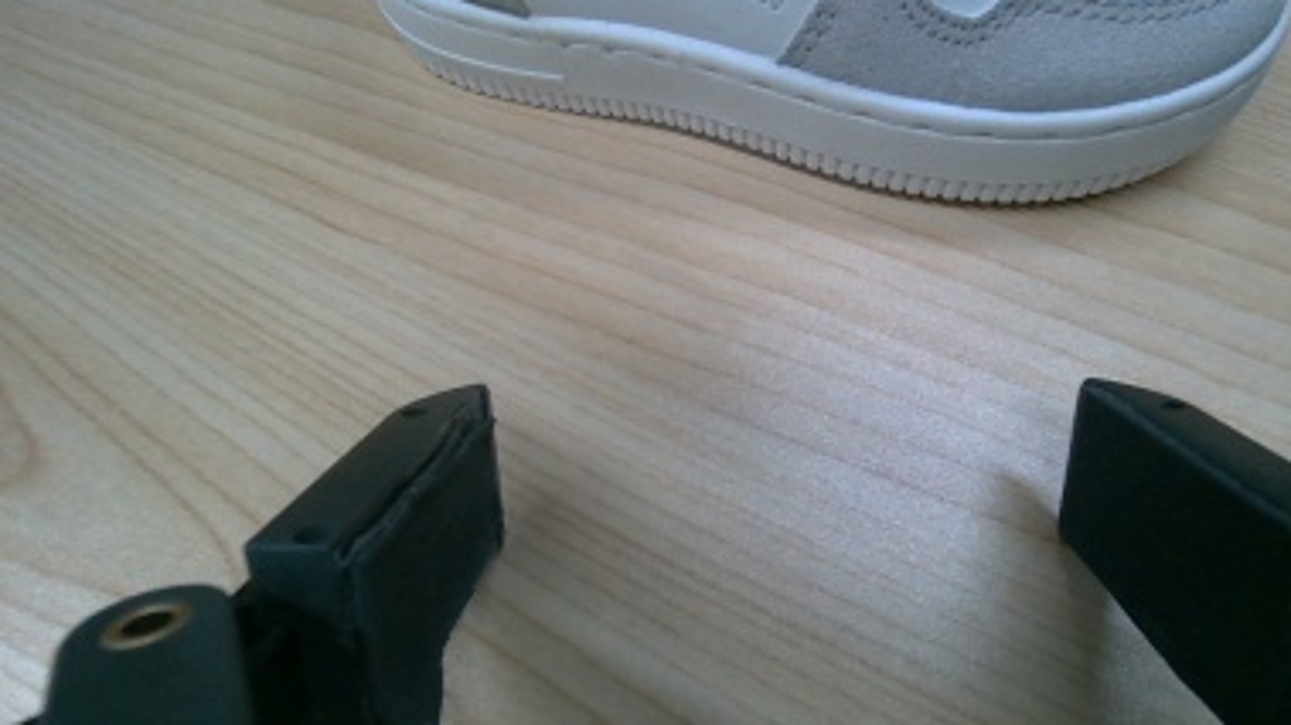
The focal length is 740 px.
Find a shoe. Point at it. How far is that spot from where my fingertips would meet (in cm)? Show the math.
Where the fingertips would meet: pixel (778, 427), depth ≈ 11.2 cm
Shoe: pixel (1009, 83), depth ≈ 11.3 cm
Ahead = object depth − fingertip depth = 11.3 − 11.2 = 0.1 cm
Right of the fingertips ≈ 3.6 cm
Down from the fingertips ≈ -5.3 cm
Straight-line distance = √(ahead² + right² + down²) = √(0.1² + 3.6² + (-5.3)²) = 6.4 cm
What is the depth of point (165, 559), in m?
0.10
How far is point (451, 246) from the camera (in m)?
0.13
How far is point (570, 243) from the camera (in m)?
0.13
